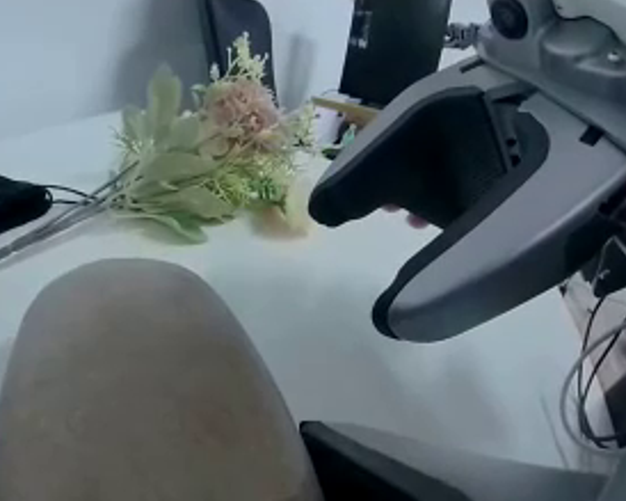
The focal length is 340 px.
How far into the scene is pixel (270, 271), counting from the camera? No need to be exact.
22 centimetres.
So which is further, pixel (330, 177) or pixel (268, 49)?
Pixel (268, 49).
Using depth, how far is pixel (163, 44) from pixel (458, 99)? No need to be exact.
65 centimetres.
What margin of depth does pixel (163, 44) have over pixel (289, 456)? No need to be exact.
51 centimetres.
Please compare pixel (458, 99) and pixel (259, 314) and say which is nearer to the camera.
Pixel (458, 99).
Using depth, how far is pixel (289, 456) from pixel (268, 49)? No need to be exact.
101 centimetres.
Measure the straight-line distance from pixel (330, 177) to pixel (259, 314). No need to be exact.
8 centimetres.
